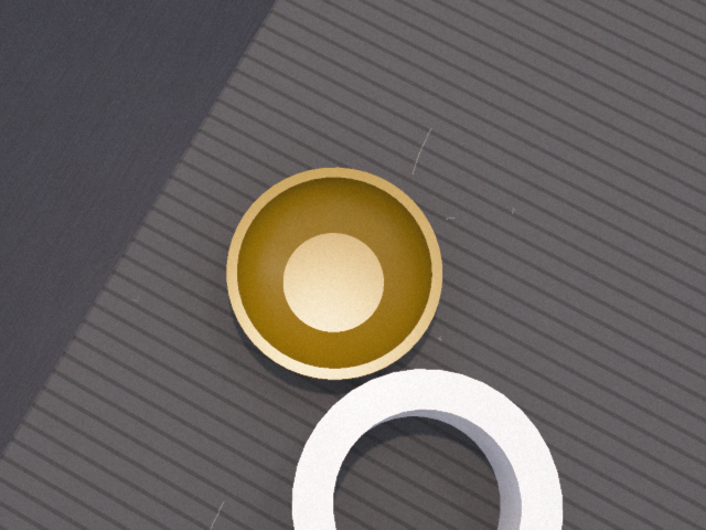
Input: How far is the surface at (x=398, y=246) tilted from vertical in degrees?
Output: 50
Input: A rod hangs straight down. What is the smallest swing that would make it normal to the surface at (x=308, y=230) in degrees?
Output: 31
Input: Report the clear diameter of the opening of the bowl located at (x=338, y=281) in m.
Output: 0.086
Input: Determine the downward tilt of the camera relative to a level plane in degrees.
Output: 78
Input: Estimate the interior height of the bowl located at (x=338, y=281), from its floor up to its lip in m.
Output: 0.025
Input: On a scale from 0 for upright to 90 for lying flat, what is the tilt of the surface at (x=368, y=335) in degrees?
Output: 55
